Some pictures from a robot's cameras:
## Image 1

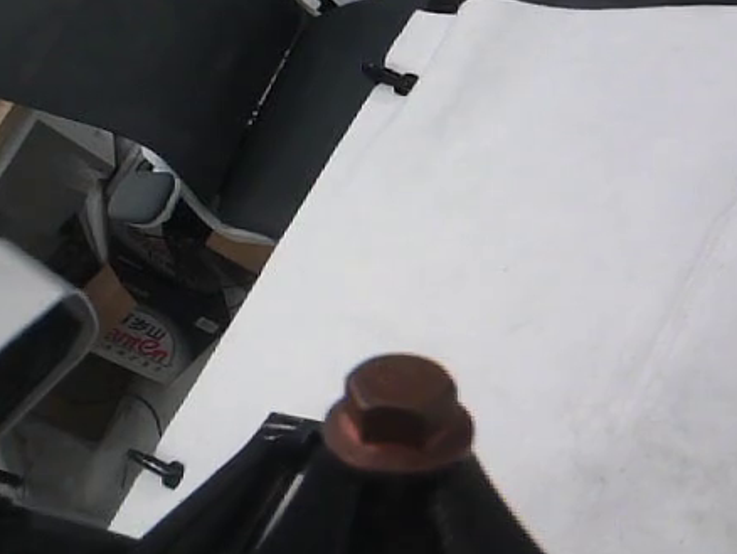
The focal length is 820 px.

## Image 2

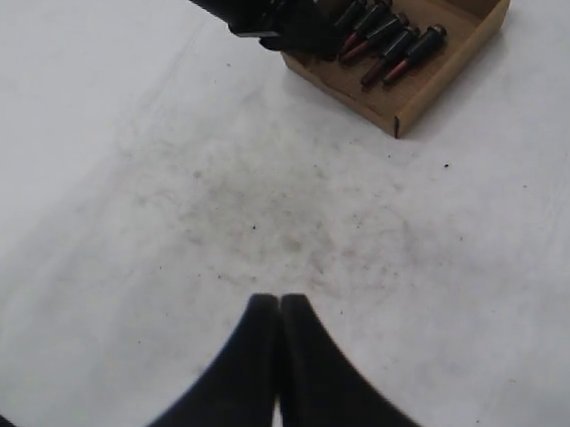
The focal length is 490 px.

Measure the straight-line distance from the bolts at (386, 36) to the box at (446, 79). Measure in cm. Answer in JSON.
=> {"answer_cm": 8}
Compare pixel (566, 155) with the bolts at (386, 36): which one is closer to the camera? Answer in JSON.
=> {"answer": "pixel (566, 155)"}
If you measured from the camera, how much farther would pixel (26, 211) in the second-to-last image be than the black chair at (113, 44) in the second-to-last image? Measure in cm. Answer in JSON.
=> {"answer_cm": 85}
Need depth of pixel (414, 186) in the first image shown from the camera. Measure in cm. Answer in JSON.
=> {"answer_cm": 67}
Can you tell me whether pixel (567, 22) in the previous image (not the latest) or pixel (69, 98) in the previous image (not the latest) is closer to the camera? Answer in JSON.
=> {"answer": "pixel (567, 22) in the previous image (not the latest)"}
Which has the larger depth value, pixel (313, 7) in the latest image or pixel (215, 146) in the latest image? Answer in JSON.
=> {"answer": "pixel (215, 146) in the latest image"}
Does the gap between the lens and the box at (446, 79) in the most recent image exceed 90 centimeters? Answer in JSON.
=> {"answer": false}
